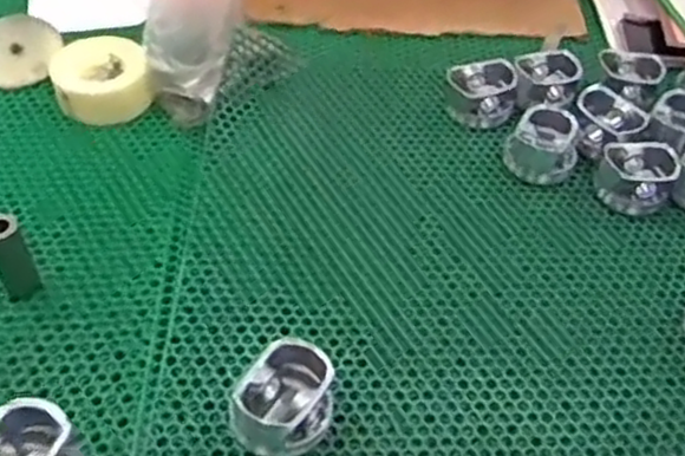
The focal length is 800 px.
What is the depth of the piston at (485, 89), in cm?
88.2
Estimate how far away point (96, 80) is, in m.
0.819
